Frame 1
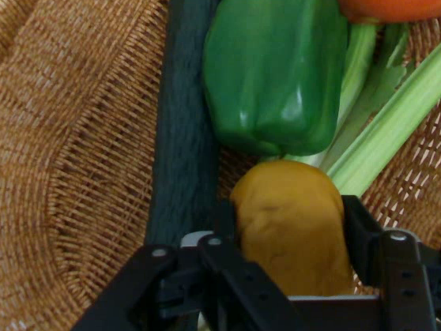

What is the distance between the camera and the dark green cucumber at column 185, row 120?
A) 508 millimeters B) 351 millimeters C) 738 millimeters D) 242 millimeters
D)

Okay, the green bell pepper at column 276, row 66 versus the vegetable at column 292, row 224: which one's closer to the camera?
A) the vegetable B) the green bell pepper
A)

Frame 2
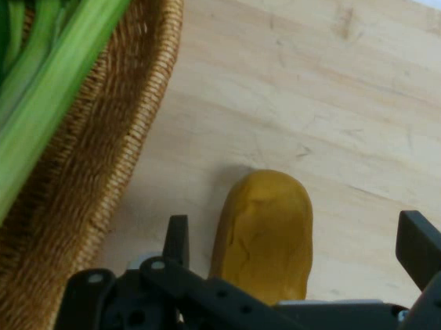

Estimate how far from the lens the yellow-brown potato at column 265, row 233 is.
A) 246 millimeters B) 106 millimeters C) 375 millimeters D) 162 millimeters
A)

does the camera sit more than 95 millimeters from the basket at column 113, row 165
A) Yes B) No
A)

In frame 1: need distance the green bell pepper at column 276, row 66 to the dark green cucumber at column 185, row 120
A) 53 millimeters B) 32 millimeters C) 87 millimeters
A)

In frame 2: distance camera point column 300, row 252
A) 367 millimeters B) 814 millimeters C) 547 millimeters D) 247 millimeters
D)

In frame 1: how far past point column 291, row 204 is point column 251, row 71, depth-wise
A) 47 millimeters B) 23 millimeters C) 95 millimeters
A)

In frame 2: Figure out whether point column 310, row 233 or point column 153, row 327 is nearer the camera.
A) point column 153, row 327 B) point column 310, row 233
A)

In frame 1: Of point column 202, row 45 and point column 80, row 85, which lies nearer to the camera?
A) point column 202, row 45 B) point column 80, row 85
A)

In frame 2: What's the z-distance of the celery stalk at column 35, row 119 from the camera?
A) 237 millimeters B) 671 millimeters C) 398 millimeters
A)

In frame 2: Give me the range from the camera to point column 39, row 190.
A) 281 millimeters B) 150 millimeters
A)

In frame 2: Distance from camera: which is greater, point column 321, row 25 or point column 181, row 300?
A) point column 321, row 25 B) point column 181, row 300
A)

